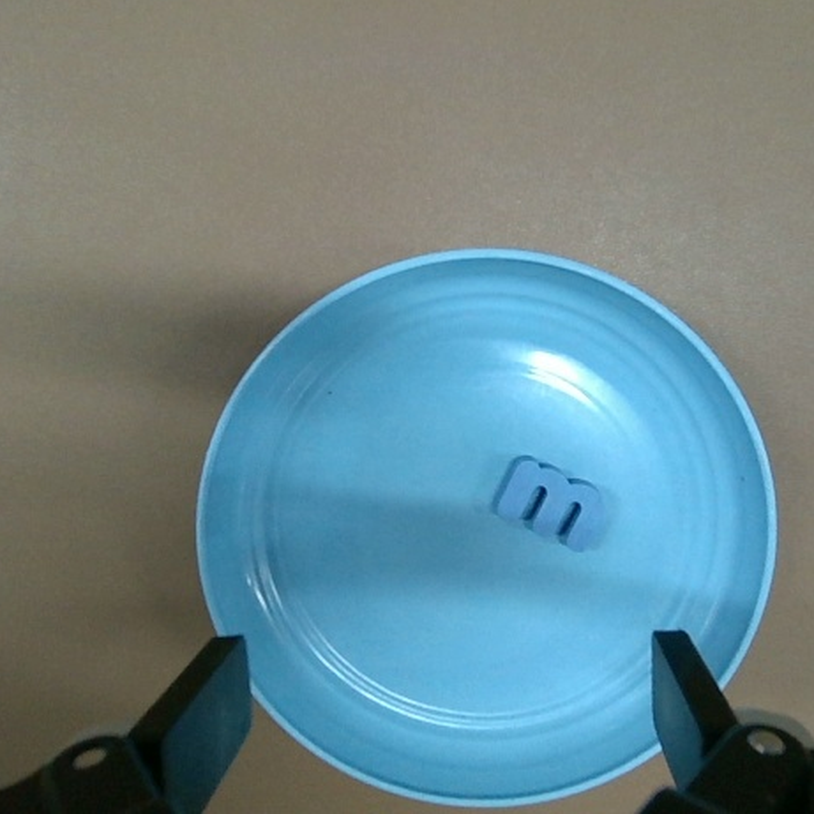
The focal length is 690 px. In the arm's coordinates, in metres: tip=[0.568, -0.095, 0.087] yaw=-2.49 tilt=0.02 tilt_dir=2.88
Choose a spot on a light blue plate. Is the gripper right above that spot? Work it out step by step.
Light blue plate: pixel (486, 470)
Going straight down, the gripper lands at: (461, 526)
Error right in the picture: about 0.009 m
Error up in the picture: about 0.021 m
Picture right, in the arm's axes = (cos(yaw), sin(yaw)) = (cos(-2.49), sin(-2.49)) = (-0.795, -0.606)
Picture up, in the arm's axes = (-sin(yaw), cos(yaw)) = (0.606, -0.795)
Move = error right * picture right + error up * picture up = 0.009 * (-0.795, -0.606) + 0.021 * (0.606, -0.795) = (0.006, -0.022) m
Target = tip + move = (0.568, -0.095) + (0.006, -0.022) = (0.574, -0.117) m
Length of the move = sqrt(0.006^2 + (-0.022)^2) = 0.023 m
Lined up (within 0.02 m)? 0.023 >= 0.02, so no
